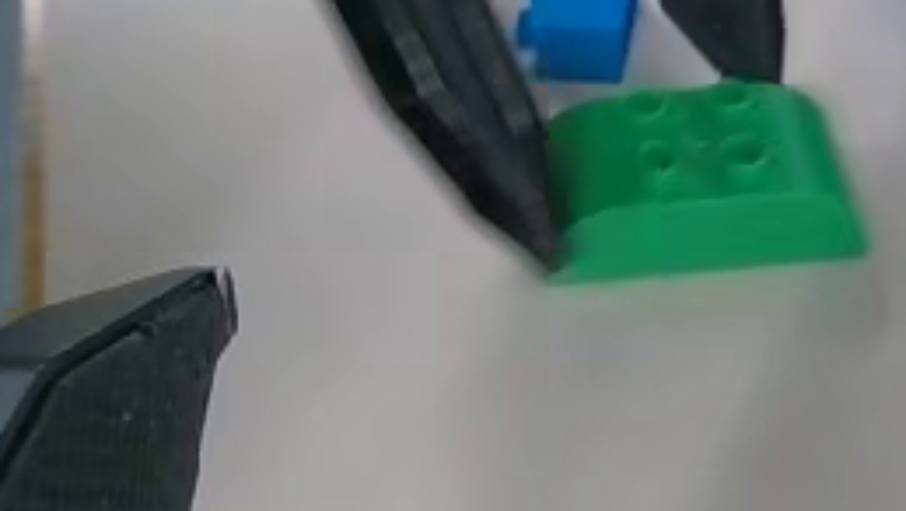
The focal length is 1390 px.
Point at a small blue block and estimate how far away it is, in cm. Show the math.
Position in the image: (582, 1)
Edge pixels: (519, 10), (638, 10)
Size in the image = 638 − 519 = 119 px
Actual size ≈ 2.4 cm
Depth = focal length × actual size ÷ size in the image = 1390 × 2.4 ÷ 119 = 28.0 cm
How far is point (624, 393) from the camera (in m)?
0.235
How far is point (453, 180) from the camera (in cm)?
23.3
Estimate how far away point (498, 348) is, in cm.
24.3
